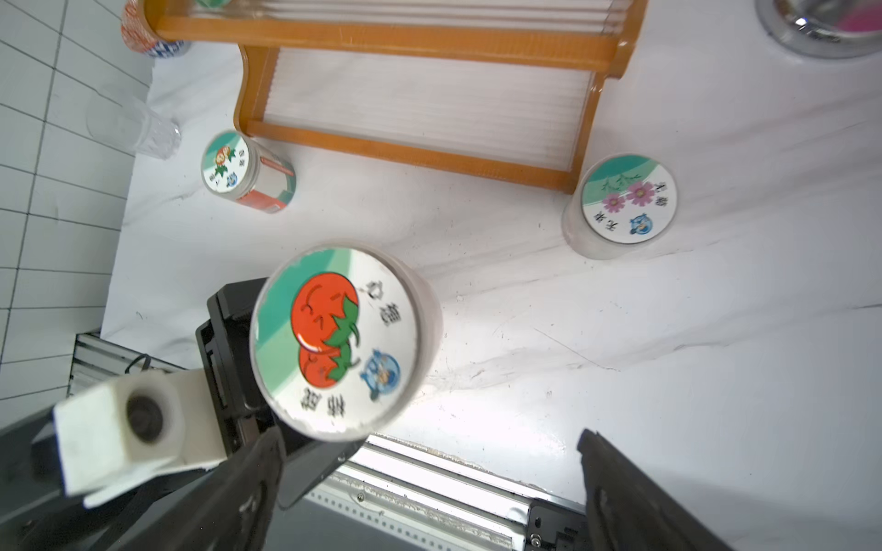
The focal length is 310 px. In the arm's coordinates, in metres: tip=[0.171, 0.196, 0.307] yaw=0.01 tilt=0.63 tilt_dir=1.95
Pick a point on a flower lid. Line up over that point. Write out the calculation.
Flower lid: at (628, 199)
Spot straight below the gripper: (490, 349)
Gap right in the picture ≈ 0.129 m
Gap up in the picture ≈ 0.136 m
Picture right, in the arm's axes = (cos(yaw), sin(yaw)) = (cos(0.01), sin(0.01)) = (1.000, 0.010)
Picture up, in the arm's axes = (-sin(yaw), cos(yaw)) = (-0.010, 1.000)
Move = gap right · picture right + gap up · picture up = 0.129 · (1.000, 0.010) + 0.136 · (-0.010, 1.000) = (0.128, 0.137) m
Target = tip + move = (0.171, 0.196) + (0.128, 0.137) = (0.299, 0.333) m
Length of the move = √(0.128² + 0.137²) = 0.187 m
Already lined up (within 0.02 m)? 0.187 ≥ 0.02, so no
